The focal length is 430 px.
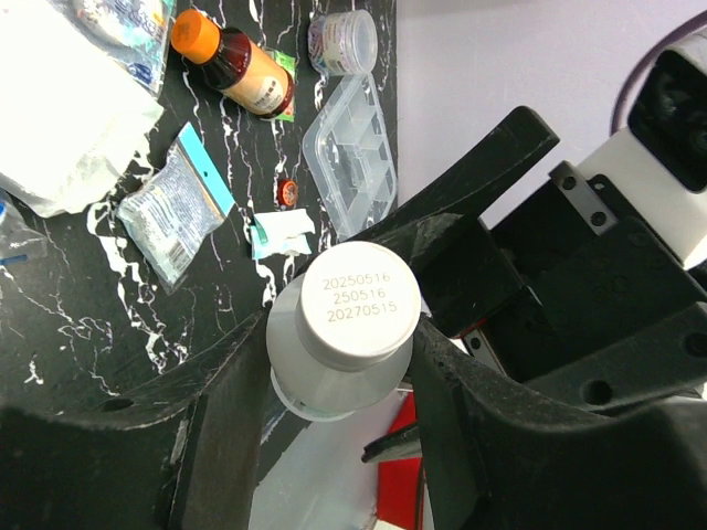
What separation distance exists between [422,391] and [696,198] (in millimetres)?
132

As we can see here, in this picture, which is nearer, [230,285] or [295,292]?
[295,292]

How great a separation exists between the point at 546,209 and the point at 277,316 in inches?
5.48

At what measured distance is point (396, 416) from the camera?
912 mm

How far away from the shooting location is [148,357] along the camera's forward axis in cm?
31.7

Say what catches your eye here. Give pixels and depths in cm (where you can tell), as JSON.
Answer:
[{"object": "orange cap", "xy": [196, 36], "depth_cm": 27.6}, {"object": "sachet", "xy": [178, 211], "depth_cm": 30.6}, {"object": "small round jar", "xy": [344, 38], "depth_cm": 42.2}, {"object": "white medicine bottle", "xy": [354, 320], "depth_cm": 9.6}, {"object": "clear compartment case", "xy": [351, 155]}]

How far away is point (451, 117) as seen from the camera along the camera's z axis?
69.6cm

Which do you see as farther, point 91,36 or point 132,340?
point 132,340

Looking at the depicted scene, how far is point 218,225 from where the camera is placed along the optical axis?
35.3 centimetres

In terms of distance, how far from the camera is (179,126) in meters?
0.314

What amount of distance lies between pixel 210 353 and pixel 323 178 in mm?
418

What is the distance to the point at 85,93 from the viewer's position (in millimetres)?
232

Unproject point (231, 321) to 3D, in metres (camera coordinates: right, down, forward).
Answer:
(-0.104, 0.049, 0.396)

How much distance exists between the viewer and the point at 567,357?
0.580ft

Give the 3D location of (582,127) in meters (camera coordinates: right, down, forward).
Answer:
(0.344, -0.204, 0.623)

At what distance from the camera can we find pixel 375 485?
86.2cm

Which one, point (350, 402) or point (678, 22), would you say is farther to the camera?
point (678, 22)

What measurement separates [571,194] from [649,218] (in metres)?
0.029
